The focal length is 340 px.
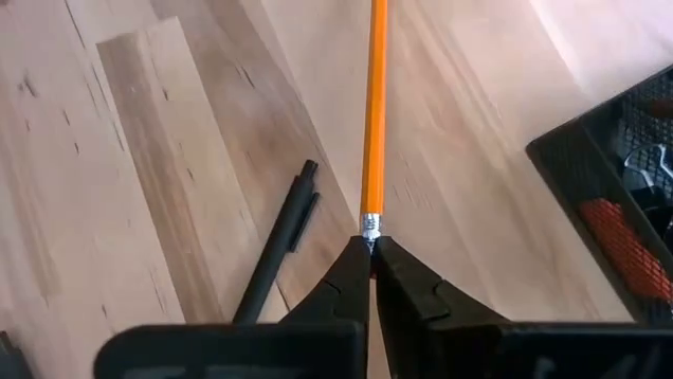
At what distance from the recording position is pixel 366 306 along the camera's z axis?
6.4 cm

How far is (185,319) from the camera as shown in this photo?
0.149m

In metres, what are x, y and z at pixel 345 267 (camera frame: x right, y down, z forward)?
(0.002, 0.018, 0.082)

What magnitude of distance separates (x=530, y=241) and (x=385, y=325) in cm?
10.4

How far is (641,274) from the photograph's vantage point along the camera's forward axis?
0.447 feet

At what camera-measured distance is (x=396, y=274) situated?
78 mm

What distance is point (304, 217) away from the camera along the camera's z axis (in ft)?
0.508

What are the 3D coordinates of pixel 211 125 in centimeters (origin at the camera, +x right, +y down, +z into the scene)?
(-5.9, -3.0, 16.3)

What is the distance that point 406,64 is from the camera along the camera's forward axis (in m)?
0.169

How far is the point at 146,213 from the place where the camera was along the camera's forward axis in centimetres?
15.6

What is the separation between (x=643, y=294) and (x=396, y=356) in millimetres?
130

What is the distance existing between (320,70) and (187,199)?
0.286 feet

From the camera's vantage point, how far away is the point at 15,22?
6.75 inches

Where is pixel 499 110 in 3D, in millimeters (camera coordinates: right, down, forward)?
(80, -38, 165)

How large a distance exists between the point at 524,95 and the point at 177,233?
0.580ft

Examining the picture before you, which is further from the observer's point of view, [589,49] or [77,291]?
[589,49]

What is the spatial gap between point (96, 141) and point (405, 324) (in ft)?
0.539

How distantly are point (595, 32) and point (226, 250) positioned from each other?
0.212 meters

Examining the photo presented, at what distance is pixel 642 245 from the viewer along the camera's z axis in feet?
0.428
